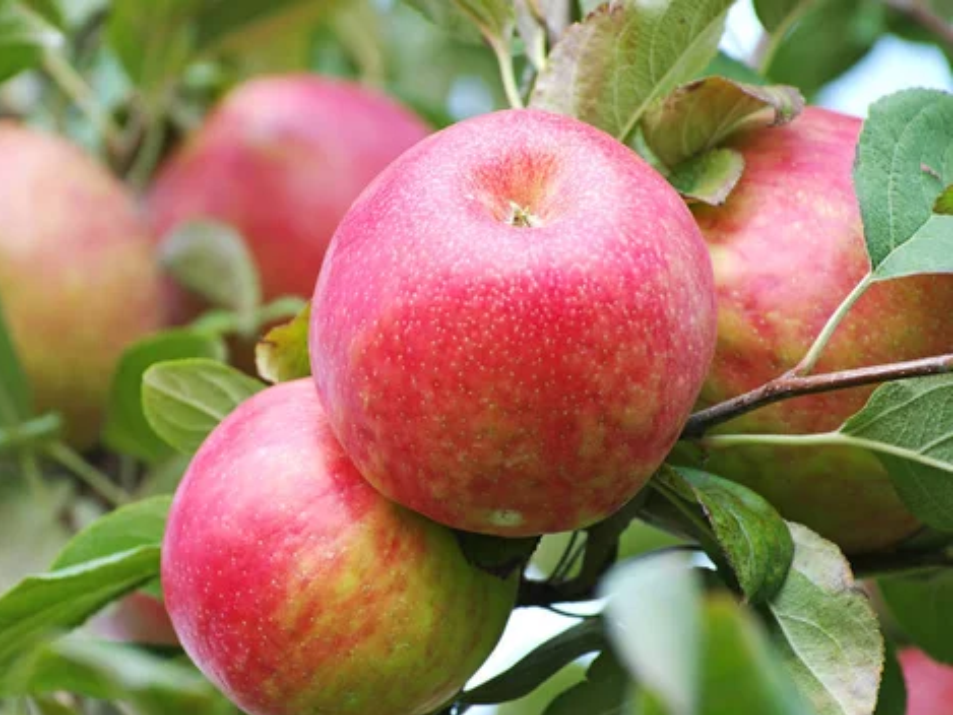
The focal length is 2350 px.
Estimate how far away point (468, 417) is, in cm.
43.1
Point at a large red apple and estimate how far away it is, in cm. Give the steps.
Pixel: (513, 326)
Endpoints: (452, 525), (578, 122)
Size in the image = √((578 - 452)² + (525 - 122)²) = 422 px
Actual size ≈ 7.8 cm
Distance from the camera = focal length × actual size / size in the image = 2350 × 7.8 / 422 = 43.4 cm
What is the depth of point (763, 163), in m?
0.50
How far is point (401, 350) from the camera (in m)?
0.43
